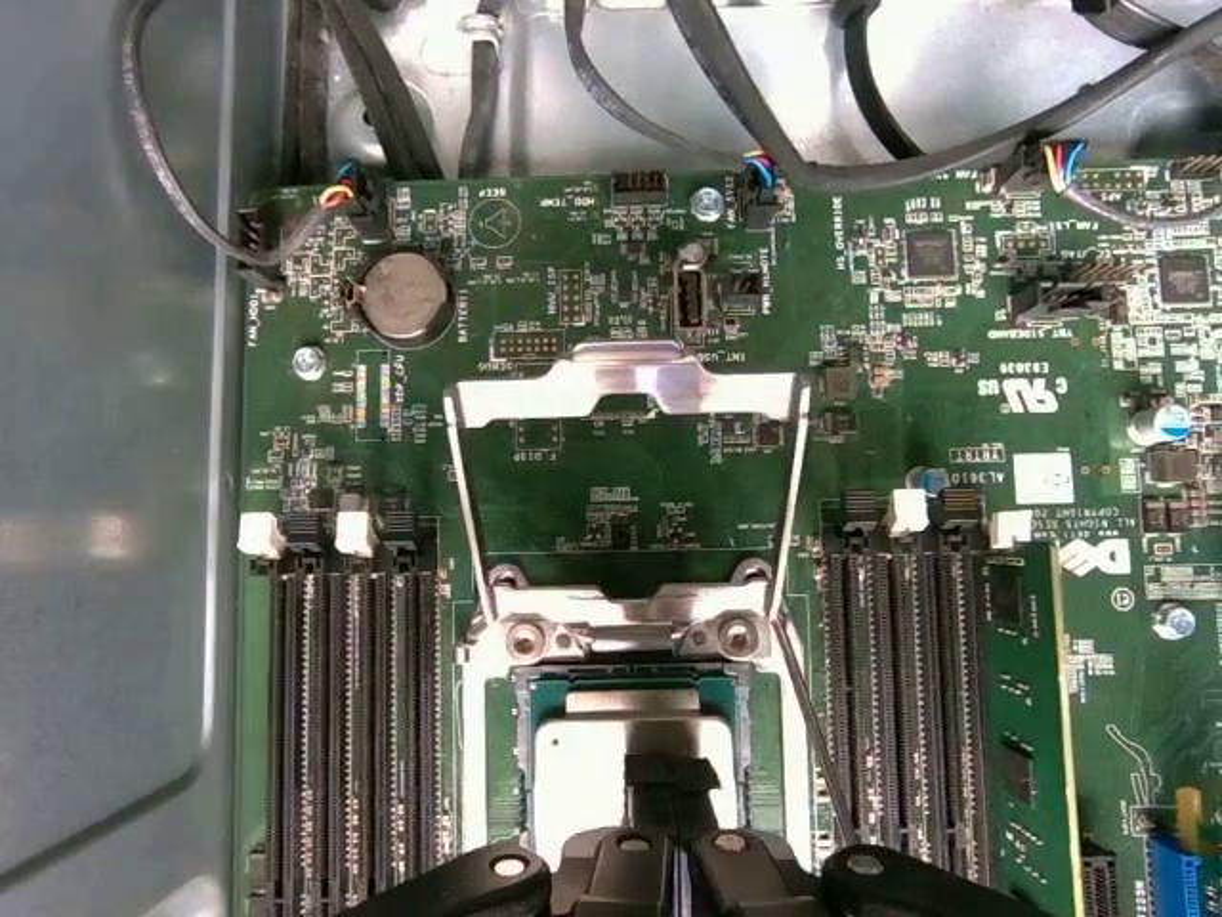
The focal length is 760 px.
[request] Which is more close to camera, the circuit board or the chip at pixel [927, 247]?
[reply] the circuit board
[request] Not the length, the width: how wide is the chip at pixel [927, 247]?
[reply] 0.012 m
